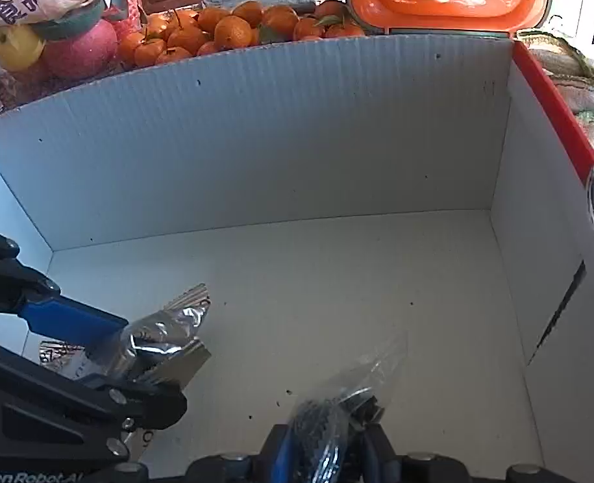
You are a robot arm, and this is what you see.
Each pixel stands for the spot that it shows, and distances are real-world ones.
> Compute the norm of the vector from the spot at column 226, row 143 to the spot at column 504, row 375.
6.7 inches
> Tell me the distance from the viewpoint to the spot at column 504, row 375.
7.7 inches
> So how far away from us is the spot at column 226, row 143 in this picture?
9.3 inches
